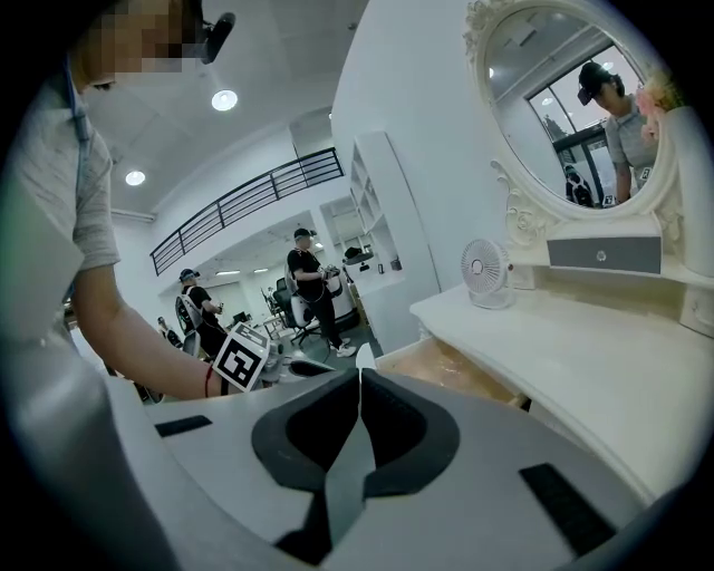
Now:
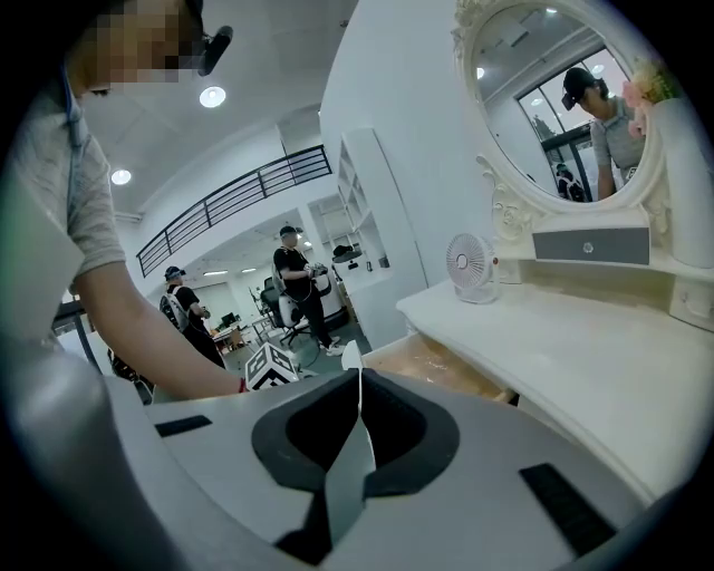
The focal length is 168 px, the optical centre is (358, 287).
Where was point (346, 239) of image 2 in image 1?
[357, 241]
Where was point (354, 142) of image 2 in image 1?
[366, 145]
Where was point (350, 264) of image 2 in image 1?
[362, 266]
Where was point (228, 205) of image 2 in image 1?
[241, 207]
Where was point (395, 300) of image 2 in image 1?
[408, 303]
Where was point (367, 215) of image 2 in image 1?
[379, 218]
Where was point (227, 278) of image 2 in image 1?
[239, 277]
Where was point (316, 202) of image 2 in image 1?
[328, 204]
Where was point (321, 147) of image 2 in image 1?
[333, 150]
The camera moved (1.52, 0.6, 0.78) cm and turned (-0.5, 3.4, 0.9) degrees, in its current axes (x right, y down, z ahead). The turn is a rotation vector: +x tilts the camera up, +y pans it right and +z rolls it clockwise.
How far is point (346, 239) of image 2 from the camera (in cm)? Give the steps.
In image 1: (357, 241)
Lens distortion: small
With the camera's turn undone = (357, 241) rotated by (0.5, -3.4, -0.9) degrees = (346, 239)
Shift in x = 346 - 346 = 0 px, too small to triangulate
Depth by eye ≈ 407.0 cm
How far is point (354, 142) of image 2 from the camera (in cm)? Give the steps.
In image 1: (366, 145)
Lens distortion: too large to triangulate
Depth by eye ≈ 101.0 cm
